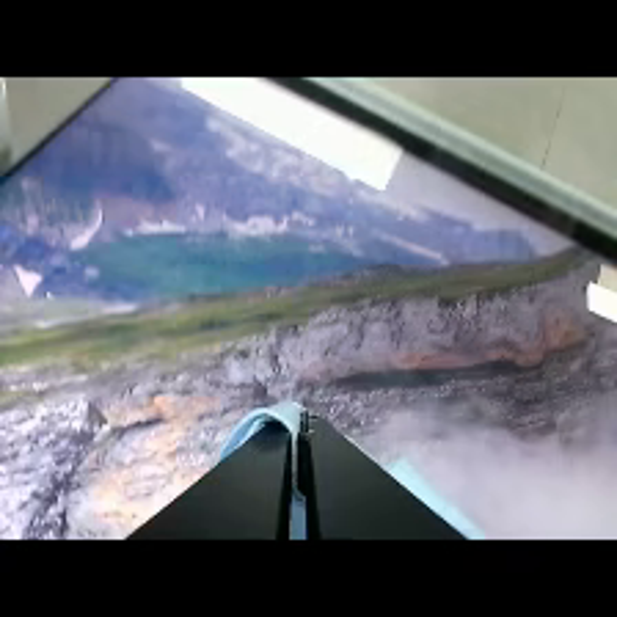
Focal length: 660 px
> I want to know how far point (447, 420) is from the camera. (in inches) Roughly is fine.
about 28 inches
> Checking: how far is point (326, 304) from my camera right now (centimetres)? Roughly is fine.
about 73 centimetres
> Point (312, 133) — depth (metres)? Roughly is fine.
about 0.85 metres
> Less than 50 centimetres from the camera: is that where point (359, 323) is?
no
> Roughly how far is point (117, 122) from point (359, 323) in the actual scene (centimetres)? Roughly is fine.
about 37 centimetres
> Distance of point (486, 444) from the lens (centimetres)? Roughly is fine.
about 70 centimetres
